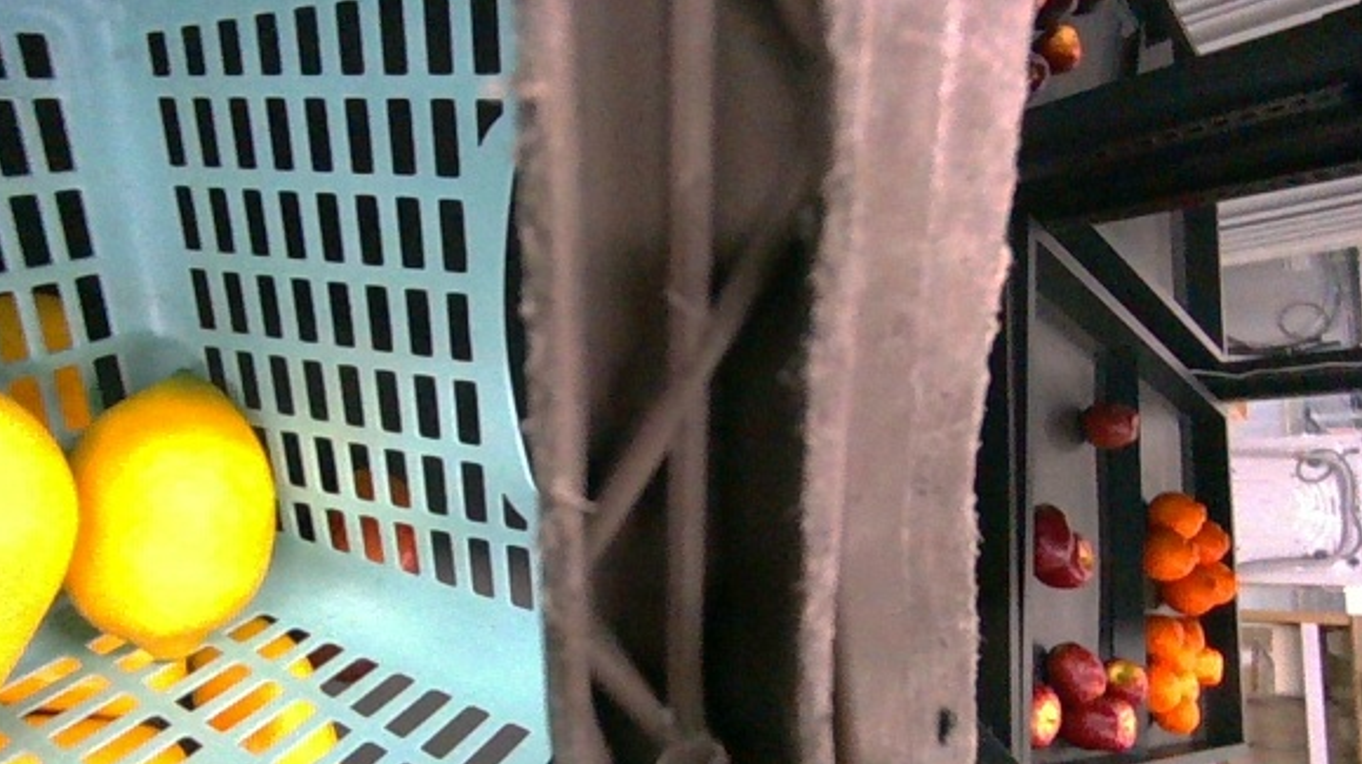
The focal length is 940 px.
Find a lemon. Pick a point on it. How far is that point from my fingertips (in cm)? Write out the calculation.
Where the fingertips would meet: pixel (747, 639), depth ≈ 10.2 cm
Lemon: pixel (172, 464), depth ≈ 29.1 cm
Ahead = object depth − fingertip depth = 29.1 − 10.2 = 18.9 cm
Right of the fingertips ≈ -16.2 cm
Down from the fingertips ≈ -1.4 cm
Distance = √(ahead² + right² + down²) = √(18.9² + (-16.2)² + (-1.4)²) = 24.9 cm
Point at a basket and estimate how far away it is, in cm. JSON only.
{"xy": [212, 111], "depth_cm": 29.2}
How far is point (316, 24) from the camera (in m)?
0.27
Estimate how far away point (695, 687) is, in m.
0.07
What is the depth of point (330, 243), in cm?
29.1
